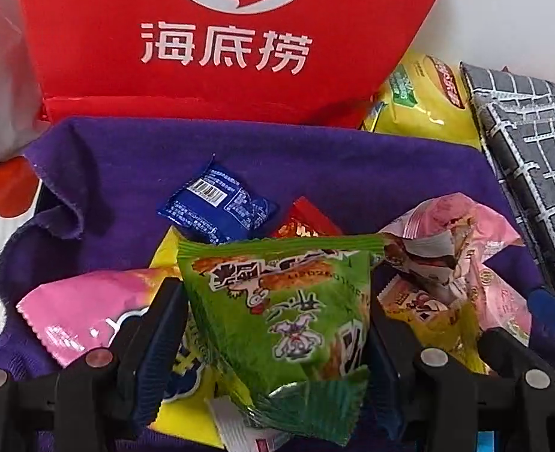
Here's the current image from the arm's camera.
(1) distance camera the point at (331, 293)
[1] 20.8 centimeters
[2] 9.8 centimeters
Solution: 2
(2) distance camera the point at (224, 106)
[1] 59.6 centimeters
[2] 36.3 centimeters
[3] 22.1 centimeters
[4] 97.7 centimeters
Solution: 3
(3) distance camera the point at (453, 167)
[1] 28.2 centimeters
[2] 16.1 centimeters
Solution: 1
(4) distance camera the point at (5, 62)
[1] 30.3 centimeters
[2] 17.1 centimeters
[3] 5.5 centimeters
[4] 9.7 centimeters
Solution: 2
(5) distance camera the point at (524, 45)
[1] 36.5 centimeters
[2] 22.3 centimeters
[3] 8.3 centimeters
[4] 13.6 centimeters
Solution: 1
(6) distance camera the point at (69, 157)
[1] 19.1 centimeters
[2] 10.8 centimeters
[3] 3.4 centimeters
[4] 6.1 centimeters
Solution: 1
